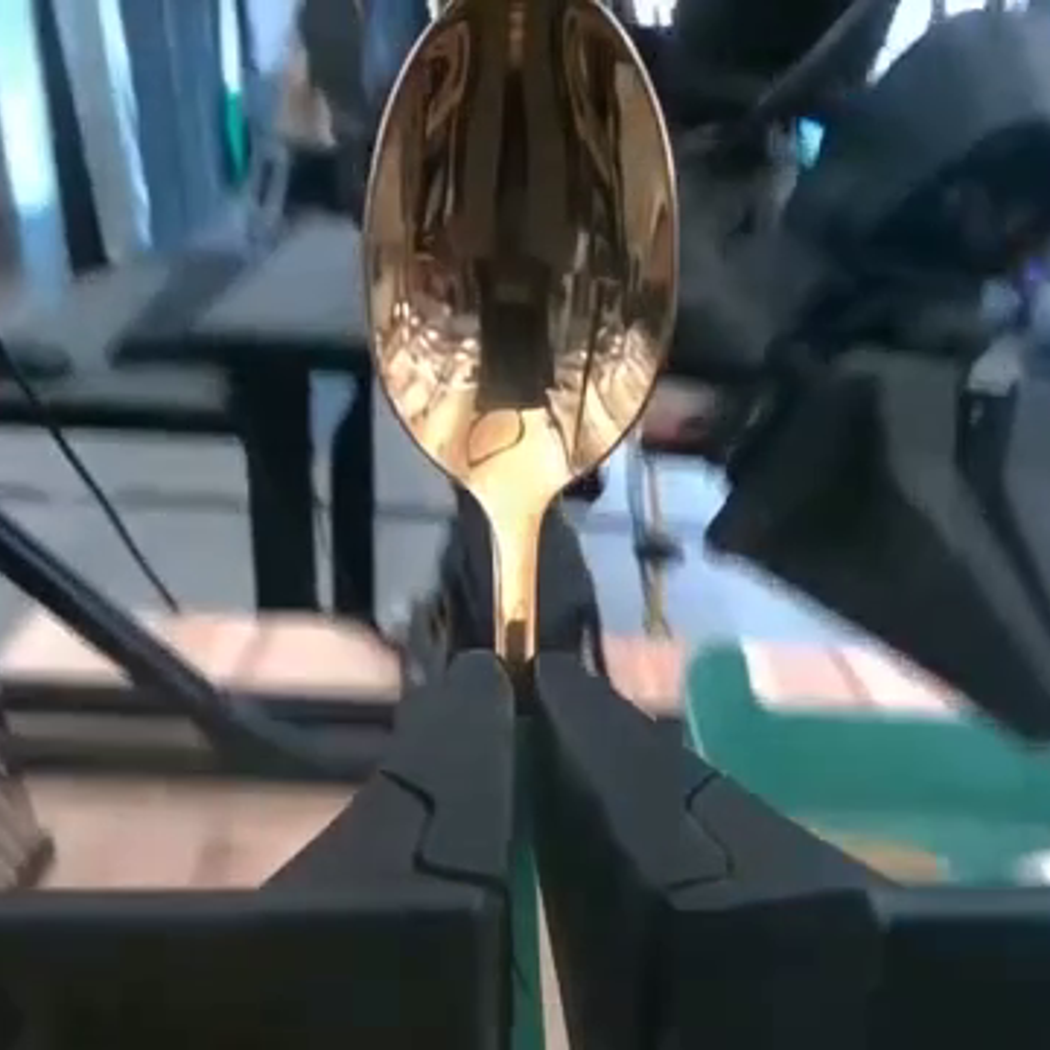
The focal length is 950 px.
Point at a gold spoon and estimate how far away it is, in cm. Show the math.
Position in the image: (520, 249)
Opposite edges: (374, 338), (666, 338)
Apparent size = 666 - 374 = 292 px
Actual size ≈ 3.5 cm
Depth = focal length · actual size / apparent size = 950 · 3.5 / 292 = 11.4 cm
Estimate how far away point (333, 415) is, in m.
1.113
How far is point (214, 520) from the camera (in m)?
2.708
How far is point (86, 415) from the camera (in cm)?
99.4
